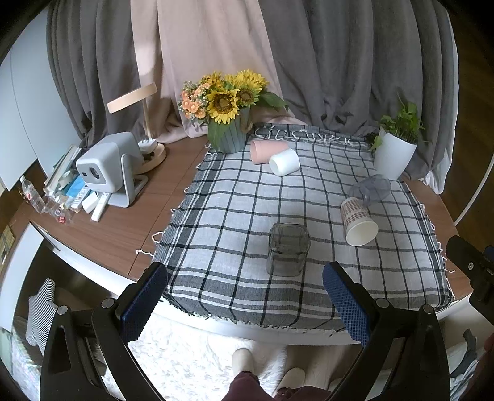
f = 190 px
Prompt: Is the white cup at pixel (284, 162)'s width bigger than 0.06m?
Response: Yes.

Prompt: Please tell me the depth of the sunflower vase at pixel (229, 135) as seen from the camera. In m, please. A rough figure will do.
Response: ~0.56m.

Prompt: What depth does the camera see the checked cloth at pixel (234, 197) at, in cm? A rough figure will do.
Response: ~47cm.

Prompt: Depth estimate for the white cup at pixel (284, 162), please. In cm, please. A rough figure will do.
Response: ~48cm.

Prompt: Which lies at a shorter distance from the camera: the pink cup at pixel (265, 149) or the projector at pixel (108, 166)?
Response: The projector.

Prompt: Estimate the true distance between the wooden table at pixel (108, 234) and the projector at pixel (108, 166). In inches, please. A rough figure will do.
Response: ~7in.

